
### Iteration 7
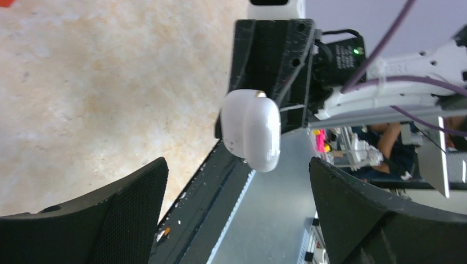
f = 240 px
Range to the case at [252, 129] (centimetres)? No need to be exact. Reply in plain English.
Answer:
Depth: 15cm.
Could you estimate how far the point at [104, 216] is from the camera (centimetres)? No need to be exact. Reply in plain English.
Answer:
It's 8cm away.

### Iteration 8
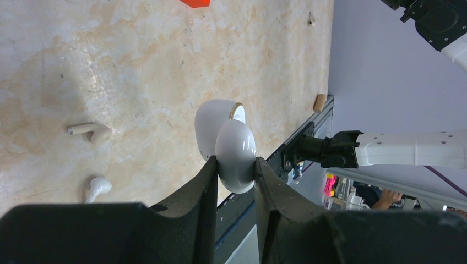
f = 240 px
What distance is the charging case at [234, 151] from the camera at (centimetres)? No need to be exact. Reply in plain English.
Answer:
That's 13cm.

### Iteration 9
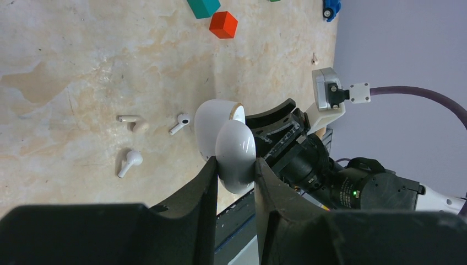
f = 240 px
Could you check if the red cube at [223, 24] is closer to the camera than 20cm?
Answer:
No

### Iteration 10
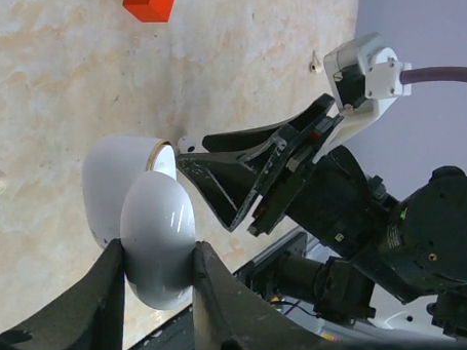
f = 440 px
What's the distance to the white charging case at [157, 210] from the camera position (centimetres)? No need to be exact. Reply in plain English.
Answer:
Approximately 12cm.
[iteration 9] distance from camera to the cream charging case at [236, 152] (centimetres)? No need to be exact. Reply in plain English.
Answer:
I'd estimate 13cm.
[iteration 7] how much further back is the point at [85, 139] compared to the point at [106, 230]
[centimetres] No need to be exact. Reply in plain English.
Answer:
Around 19cm, I think.

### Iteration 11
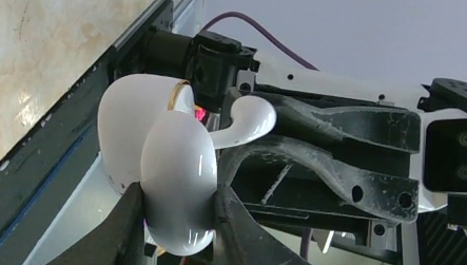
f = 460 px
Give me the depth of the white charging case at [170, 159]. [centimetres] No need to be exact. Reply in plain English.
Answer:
13cm, roughly.
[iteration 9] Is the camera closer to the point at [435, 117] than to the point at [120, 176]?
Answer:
No
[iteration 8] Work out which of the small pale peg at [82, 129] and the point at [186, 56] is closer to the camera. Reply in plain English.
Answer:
The small pale peg at [82, 129] is nearer the lens.
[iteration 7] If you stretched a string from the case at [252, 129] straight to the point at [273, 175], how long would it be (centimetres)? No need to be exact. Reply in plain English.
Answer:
Around 50cm, point to point.
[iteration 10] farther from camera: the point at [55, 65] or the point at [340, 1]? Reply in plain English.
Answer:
The point at [340, 1] is further.
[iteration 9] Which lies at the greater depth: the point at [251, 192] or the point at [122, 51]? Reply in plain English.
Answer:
The point at [251, 192], it's more distant.
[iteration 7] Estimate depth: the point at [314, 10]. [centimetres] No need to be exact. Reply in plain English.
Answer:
About 66cm from the camera.
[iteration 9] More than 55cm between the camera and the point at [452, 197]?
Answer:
No
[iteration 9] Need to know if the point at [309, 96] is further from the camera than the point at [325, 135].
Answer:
No
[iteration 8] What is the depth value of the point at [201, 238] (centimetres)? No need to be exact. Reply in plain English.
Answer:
It's about 7cm away.
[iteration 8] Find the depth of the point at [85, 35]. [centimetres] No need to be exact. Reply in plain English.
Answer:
Somewhere near 19cm.
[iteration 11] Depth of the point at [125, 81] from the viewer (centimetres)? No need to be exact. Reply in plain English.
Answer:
The depth is 15cm.
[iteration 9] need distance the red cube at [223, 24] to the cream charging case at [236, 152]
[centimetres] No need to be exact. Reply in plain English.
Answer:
Around 23cm, point to point.
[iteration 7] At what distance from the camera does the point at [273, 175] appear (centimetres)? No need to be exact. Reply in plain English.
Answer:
63cm.
